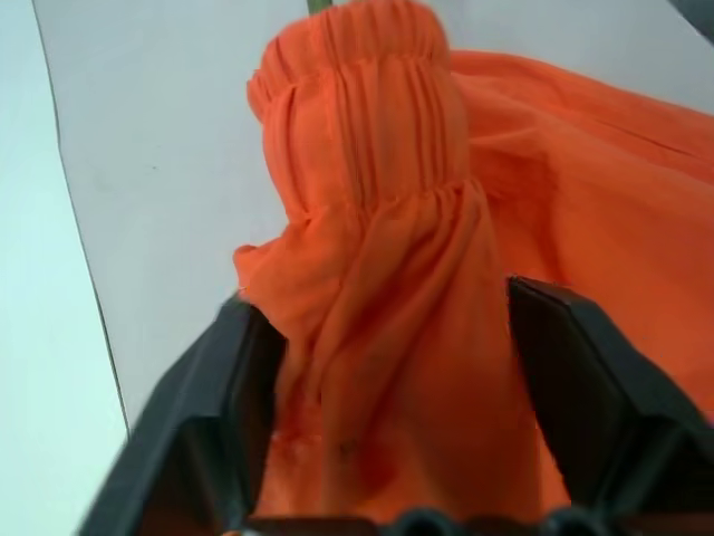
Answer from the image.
From the camera's viewpoint, the closer of the surface at [175, 135] and the surface at [497, 449] is the surface at [497, 449].
From where the picture was taken, the surface at [493, 333] is about 3.2 inches away.
Looking through the camera, the surface at [229, 379] is about 2.5 inches away.
Judging by eye, the surface at [354, 284] is 3.0 inches from the camera.
